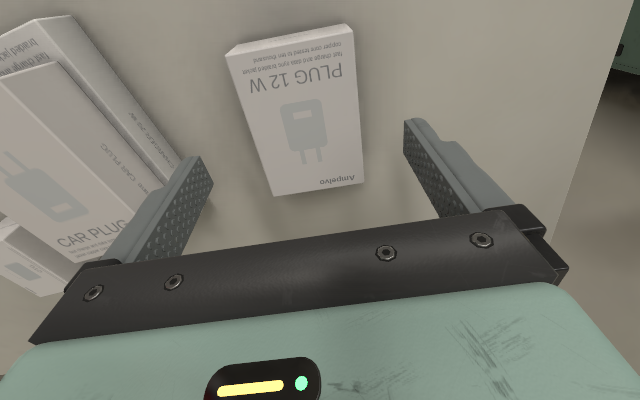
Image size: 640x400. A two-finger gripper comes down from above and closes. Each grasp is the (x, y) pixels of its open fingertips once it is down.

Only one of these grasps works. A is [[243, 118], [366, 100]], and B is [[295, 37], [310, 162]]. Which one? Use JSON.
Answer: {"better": "A", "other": "too_narrow"}

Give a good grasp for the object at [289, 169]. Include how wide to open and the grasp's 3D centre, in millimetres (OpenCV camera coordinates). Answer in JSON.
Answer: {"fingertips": [[245, 125], [367, 103]], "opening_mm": 90, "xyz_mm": [-10, -62, 194]}

